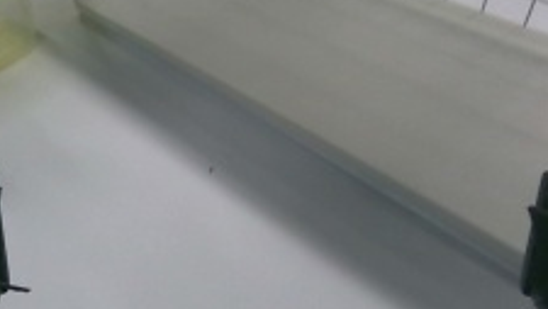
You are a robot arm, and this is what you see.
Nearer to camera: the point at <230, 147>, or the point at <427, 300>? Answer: the point at <427, 300>
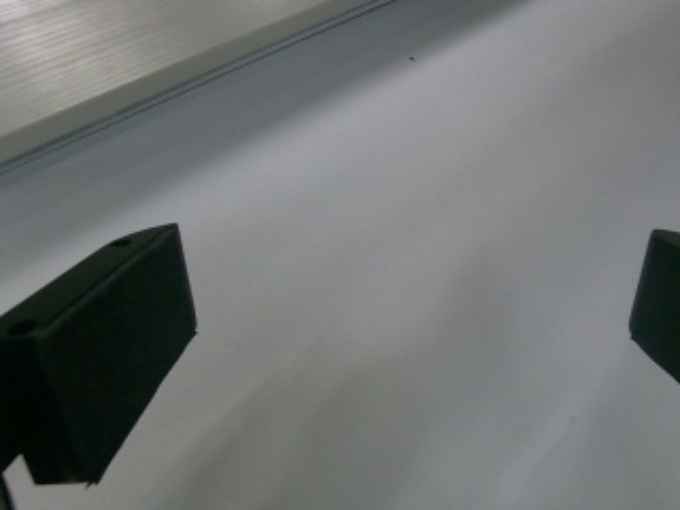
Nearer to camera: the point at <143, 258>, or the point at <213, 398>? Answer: the point at <143, 258>
